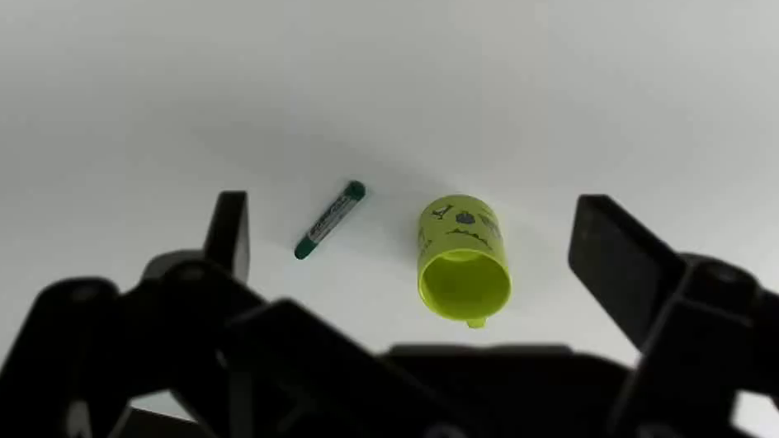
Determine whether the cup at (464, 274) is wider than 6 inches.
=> No
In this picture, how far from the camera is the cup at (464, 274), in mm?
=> 639 millimetres
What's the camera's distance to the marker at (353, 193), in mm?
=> 630 millimetres
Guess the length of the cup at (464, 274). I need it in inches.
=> 5 inches
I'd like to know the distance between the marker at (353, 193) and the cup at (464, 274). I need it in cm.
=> 15 centimetres
